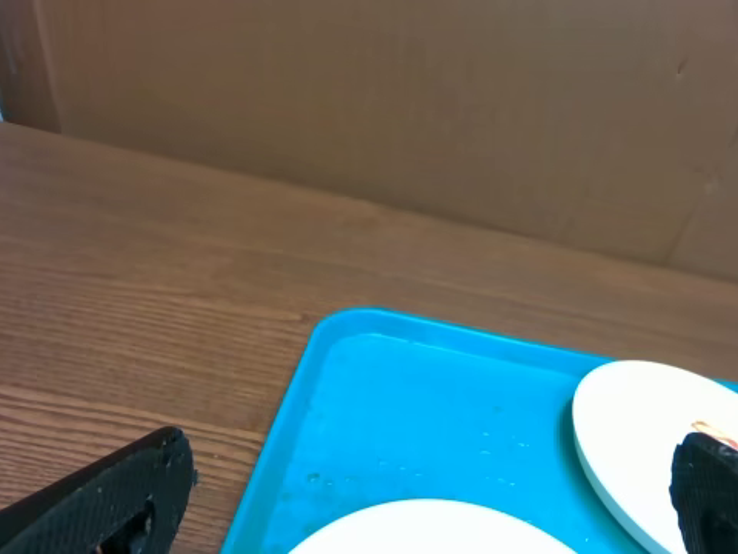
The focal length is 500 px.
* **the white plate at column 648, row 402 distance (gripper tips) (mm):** 323
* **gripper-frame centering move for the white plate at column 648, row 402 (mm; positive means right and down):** 160, 173
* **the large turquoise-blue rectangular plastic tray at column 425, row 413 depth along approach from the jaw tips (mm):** 187
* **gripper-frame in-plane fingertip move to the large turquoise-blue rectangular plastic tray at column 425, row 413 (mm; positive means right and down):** -5, 153
